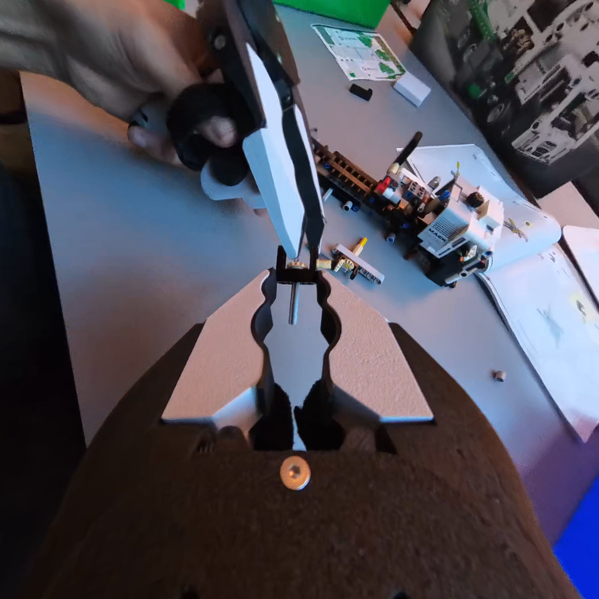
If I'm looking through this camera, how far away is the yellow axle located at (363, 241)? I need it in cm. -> Around 24.7 centimeters
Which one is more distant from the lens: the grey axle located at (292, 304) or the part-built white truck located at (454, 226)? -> The part-built white truck
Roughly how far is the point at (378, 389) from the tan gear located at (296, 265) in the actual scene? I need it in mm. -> Around 93 millimeters
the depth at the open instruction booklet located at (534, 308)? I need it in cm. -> Around 29.8 centimeters
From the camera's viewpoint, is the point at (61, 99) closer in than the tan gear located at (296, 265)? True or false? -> False
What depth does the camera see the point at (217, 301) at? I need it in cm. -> Around 18.8 centimeters
